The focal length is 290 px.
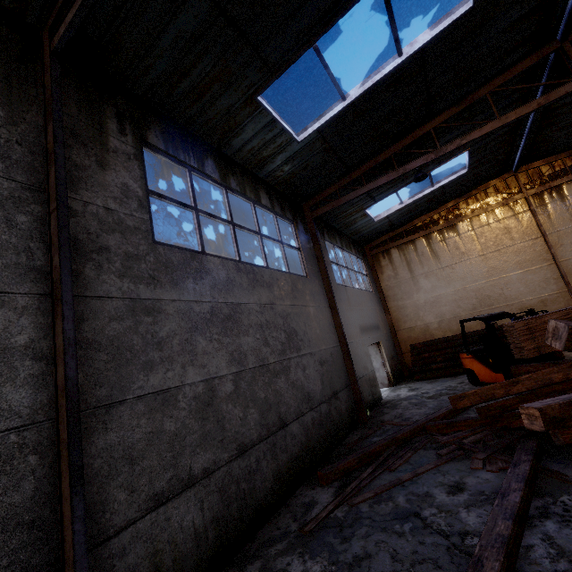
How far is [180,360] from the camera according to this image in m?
4.40

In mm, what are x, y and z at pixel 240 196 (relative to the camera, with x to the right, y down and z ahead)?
(-1189, -2367, 7535)

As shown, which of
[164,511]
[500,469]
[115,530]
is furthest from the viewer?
[500,469]

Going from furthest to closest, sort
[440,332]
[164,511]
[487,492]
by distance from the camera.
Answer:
[440,332]
[487,492]
[164,511]

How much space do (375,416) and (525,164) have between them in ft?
45.7

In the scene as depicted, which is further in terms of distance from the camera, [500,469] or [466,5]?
[466,5]

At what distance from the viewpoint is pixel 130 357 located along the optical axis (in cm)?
379

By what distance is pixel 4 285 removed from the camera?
2.95 m

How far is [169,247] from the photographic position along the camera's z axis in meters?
4.91

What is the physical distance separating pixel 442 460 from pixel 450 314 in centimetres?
1152

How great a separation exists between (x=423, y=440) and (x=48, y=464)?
6.83 meters

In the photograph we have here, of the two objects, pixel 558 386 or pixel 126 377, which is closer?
pixel 126 377

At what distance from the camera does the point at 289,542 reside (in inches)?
164

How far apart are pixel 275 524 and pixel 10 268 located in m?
5.22

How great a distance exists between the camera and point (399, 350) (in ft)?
53.2

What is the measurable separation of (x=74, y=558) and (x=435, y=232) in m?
17.6

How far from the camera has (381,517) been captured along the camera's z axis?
425 centimetres

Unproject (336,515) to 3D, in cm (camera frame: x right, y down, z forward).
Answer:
(80, 365, 455)

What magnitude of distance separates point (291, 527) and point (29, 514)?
3.54 metres

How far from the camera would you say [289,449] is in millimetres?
5855

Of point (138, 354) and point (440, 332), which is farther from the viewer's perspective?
point (440, 332)

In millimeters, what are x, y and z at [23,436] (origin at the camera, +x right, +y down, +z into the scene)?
(-2494, 1432, 2719)

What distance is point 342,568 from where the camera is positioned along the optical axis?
3.45 meters
